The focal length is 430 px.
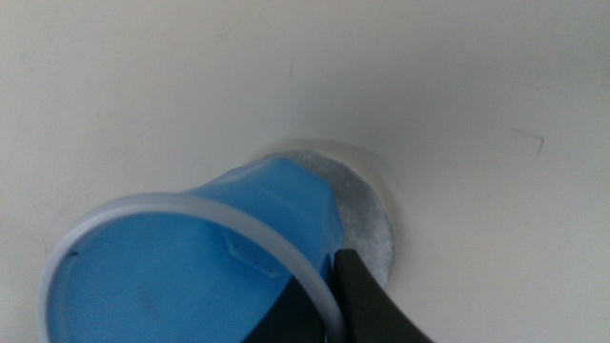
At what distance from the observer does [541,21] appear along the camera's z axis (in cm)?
17.9

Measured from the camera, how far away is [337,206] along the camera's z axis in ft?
0.633

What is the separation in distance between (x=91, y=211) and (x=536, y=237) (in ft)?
0.676

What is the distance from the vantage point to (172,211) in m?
0.183

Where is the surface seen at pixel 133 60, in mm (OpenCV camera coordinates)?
(-81, -56, 213)

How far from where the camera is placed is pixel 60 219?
8.77 inches

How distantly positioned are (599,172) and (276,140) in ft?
0.445

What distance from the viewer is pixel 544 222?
18.0 cm

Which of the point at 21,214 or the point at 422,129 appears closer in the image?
the point at 422,129

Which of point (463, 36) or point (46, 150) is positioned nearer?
point (463, 36)

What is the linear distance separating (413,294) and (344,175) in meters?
0.060

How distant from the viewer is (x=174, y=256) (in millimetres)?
172

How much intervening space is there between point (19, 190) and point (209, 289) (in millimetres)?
129

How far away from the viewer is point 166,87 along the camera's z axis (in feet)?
0.689

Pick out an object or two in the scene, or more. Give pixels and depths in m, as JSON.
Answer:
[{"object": "cup", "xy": [191, 276], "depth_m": 0.172}, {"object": "mat", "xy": [363, 211], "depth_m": 0.191}]

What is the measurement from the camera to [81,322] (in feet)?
0.509

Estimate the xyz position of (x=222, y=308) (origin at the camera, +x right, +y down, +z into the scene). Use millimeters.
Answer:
(-30, 53, 170)

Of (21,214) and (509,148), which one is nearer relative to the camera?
(509,148)
